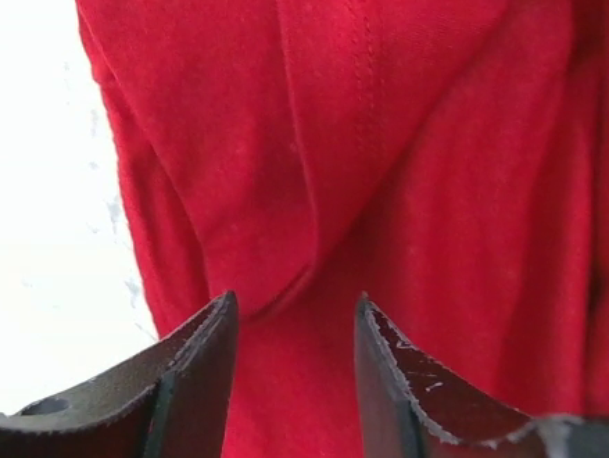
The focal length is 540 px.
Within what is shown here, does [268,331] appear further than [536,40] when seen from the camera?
Yes

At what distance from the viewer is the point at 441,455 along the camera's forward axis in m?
0.046

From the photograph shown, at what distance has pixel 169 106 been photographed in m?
0.155

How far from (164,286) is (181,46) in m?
0.072

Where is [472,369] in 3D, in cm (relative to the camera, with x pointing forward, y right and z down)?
(15.7, 4.9, 4.1)

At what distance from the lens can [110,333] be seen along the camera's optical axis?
0.190m

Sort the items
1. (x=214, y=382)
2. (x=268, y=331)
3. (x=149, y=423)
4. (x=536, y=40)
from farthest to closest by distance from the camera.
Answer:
(x=268, y=331) → (x=536, y=40) → (x=214, y=382) → (x=149, y=423)

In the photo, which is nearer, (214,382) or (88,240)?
(214,382)

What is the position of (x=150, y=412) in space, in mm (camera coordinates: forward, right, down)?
(76, -22, 26)

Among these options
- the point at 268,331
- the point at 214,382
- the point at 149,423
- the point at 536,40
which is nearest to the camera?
the point at 149,423

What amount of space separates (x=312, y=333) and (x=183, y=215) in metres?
0.054

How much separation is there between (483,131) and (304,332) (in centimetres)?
7.9

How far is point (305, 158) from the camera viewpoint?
146mm

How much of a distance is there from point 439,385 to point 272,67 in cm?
9.8

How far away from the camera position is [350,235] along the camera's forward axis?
0.524 feet

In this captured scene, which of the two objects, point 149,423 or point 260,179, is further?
point 260,179

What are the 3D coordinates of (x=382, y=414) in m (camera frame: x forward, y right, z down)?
(0.088, 0.013, 0.031)

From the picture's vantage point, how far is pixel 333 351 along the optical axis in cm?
16.7

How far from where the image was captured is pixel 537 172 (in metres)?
0.147

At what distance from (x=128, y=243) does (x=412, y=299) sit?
95 mm

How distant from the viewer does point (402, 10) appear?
0.434 feet

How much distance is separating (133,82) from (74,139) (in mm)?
38

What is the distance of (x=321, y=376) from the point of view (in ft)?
0.558
